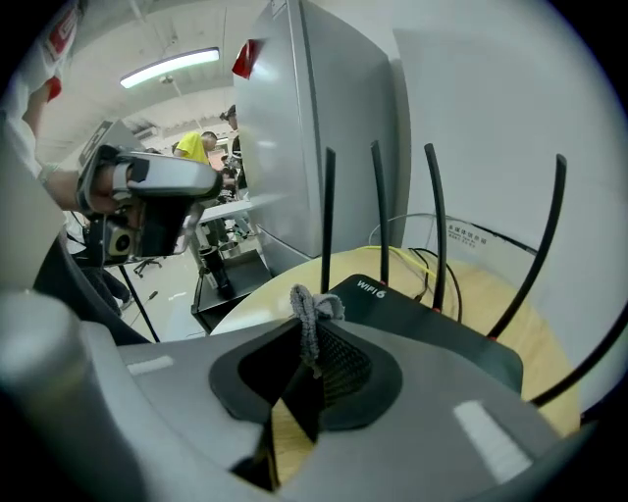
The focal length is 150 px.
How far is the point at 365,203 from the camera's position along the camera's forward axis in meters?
0.492

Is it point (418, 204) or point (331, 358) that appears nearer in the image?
point (331, 358)

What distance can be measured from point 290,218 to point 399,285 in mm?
320

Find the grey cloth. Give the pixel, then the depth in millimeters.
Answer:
[309,305], 104 millimeters

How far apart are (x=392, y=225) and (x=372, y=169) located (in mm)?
332

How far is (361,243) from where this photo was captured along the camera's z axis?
21.90 inches

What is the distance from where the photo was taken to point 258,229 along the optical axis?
2.424 feet

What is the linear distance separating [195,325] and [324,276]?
991 mm

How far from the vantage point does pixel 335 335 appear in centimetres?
8.0

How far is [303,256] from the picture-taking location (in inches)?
16.77

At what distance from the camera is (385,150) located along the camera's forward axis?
47.9 cm

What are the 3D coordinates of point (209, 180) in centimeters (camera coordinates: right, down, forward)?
(-7.8, -5.0, 9.3)

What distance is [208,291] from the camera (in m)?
0.570

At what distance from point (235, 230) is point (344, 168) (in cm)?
224.0

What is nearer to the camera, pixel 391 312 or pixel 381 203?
pixel 391 312

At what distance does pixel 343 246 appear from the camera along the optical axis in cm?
48.2

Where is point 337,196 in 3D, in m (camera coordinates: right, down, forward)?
(0.067, -0.137, 0.391)

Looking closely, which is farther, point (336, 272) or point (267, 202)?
point (267, 202)

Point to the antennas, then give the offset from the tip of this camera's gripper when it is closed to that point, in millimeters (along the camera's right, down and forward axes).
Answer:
(382, 207), offset (91, -100, 60)
